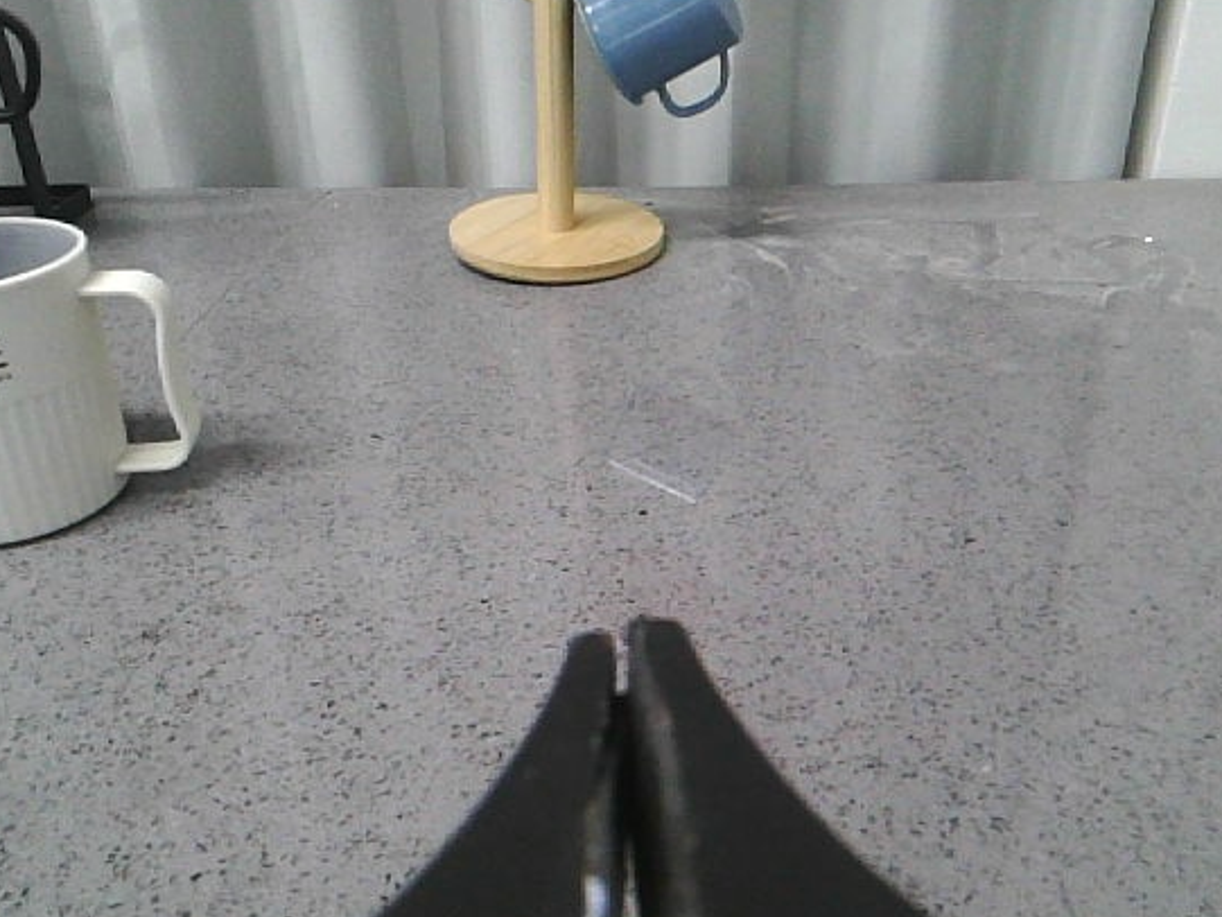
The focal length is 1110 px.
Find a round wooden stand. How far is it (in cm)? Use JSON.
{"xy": [500, 238], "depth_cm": 64.1}
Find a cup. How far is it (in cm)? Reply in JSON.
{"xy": [14, 437], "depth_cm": 37.7}
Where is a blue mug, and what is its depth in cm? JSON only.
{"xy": [660, 12], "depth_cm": 56.3}
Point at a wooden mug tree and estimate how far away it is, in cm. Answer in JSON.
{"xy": [556, 233], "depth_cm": 64.8}
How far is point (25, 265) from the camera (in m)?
0.412
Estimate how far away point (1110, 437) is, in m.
0.451
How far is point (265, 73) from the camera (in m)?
0.776
